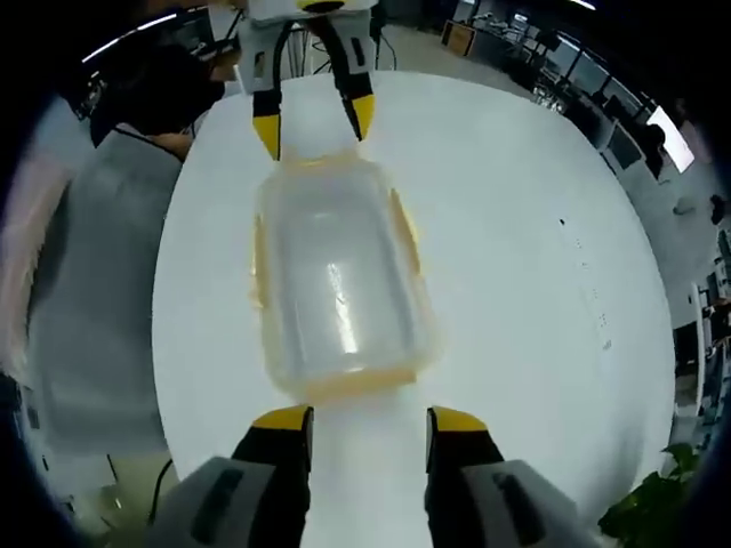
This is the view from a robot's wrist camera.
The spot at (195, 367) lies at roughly 19.1 centimeters from the camera.
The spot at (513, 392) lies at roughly 20.0 centimeters from the camera.
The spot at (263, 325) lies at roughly 20.9 centimeters from the camera.
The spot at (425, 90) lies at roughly 36.6 centimeters from the camera.
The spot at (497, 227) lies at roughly 25.7 centimeters from the camera.
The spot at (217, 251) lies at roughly 23.0 centimeters from the camera.
